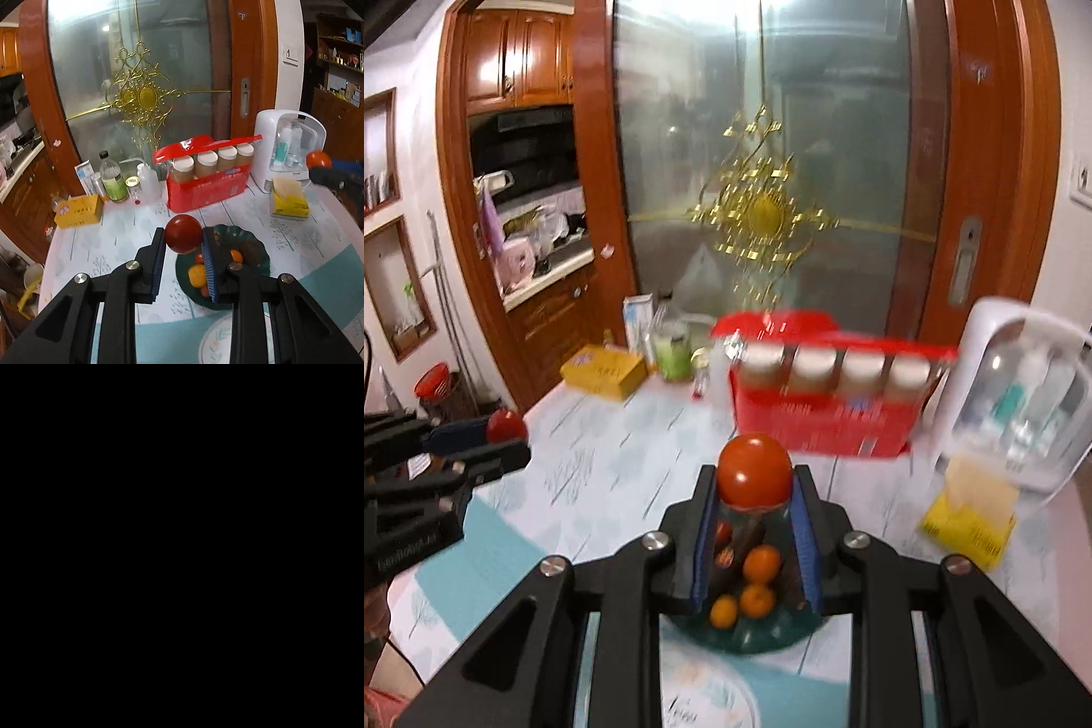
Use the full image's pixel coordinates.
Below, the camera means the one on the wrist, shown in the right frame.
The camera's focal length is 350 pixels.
Which of the orange-red tomato located at (754, 469) and the surface at (950, 380) is at the front, depth-wise?
Looks like the orange-red tomato located at (754, 469).
Where along the depth axis is the surface at (507, 491), counting from the camera? Use cm.
49.4 centimetres from the camera.
Estimate the distance from the camera to the surface at (562, 141). Use cm.
Maybe 169.5 centimetres.
what is distance of the surface at (513, 510) to the camera
Use cm.
Close to 46.2 centimetres.
How far is the surface at (624, 499) from where the picture was taken? Use cm.
The depth is 48.8 centimetres.
